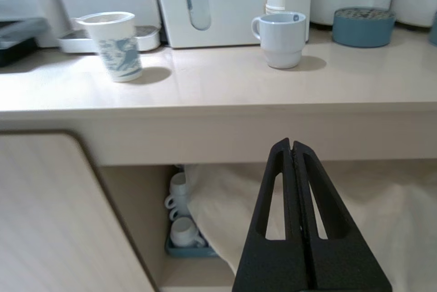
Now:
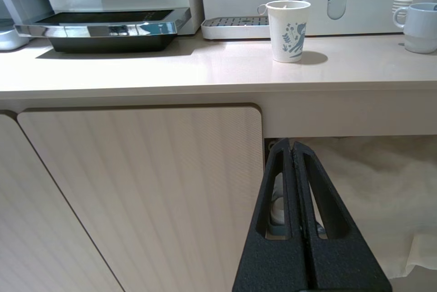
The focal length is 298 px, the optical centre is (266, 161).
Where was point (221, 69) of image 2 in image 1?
[41, 91]
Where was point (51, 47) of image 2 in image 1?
out of view
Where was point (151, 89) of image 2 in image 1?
out of view
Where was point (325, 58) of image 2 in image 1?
[166, 76]
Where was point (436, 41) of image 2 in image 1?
[293, 55]
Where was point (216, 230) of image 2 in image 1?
[83, 259]
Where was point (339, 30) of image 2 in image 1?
[210, 42]
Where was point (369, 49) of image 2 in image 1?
[227, 64]
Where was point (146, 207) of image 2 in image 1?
out of view
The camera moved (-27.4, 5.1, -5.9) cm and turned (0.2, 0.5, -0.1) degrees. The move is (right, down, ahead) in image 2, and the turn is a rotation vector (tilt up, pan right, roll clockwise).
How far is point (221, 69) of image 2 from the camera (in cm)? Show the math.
Match in image 1: (41, 91)
Lens distortion: small
Corrected for the turn = (41, 91) rotated by (-0.2, -0.5, 0.1) degrees = (37, 91)
Shift in x = 37 − 221 = -184 px
Pixels from centre = 37 − 266 = -229 px
Depth = (focal length × move right − pixels from centre × move ahead) / shift = (298 × (-27.4) − (-229) × (-5.9)) / (-184) = (-8165.2 − 1351.1) / (-184) = -9516.3 / (-184) = 51.7 cm
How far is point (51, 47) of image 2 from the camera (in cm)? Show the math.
Match in image 1: out of view, so can't triangulate
Depth ≈ 63.5 cm
